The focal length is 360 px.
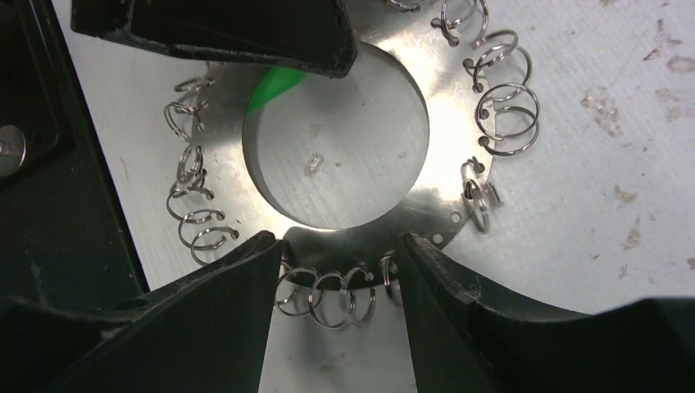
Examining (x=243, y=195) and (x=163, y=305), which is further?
(x=243, y=195)

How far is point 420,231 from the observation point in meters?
0.155

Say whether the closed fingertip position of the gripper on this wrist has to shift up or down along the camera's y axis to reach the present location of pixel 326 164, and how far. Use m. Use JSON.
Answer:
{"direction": "up", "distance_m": 0.033}

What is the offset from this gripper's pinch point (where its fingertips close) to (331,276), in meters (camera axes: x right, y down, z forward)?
(-0.003, 0.018, 0.012)

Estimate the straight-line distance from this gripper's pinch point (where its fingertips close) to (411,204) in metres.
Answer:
0.036

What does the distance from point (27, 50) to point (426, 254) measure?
260mm

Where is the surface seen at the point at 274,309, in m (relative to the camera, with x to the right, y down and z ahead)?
(-0.033, 0.053, 0.168)

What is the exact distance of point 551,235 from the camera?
0.142 meters

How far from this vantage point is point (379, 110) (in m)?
0.164

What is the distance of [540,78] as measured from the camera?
0.148 metres

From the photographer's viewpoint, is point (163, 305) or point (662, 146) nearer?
point (163, 305)

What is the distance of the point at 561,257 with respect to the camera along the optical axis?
141 millimetres

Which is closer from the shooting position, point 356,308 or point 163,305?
point 163,305

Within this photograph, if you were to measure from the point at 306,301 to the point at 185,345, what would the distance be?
10.3 cm

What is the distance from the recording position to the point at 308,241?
0.166 m

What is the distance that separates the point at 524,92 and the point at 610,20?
0.144 feet

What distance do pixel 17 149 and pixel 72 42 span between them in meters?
0.071

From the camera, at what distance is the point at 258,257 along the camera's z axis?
11.4cm

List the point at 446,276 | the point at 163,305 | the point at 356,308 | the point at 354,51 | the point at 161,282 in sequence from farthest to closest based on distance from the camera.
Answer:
the point at 161,282 > the point at 356,308 > the point at 354,51 > the point at 446,276 > the point at 163,305

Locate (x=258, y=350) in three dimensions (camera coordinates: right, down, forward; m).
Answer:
(-0.028, 0.051, 0.116)

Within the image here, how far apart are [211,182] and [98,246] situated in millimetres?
77

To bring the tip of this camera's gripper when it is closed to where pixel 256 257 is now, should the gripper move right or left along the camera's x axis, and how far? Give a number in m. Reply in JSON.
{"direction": "left", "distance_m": 0.025}

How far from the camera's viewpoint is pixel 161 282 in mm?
184

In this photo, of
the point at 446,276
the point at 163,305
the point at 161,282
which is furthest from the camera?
the point at 161,282

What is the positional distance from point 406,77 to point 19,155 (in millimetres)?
225

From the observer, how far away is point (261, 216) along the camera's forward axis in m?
0.173

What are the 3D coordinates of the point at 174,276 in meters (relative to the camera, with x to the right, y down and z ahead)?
(-0.088, 0.041, 0.182)
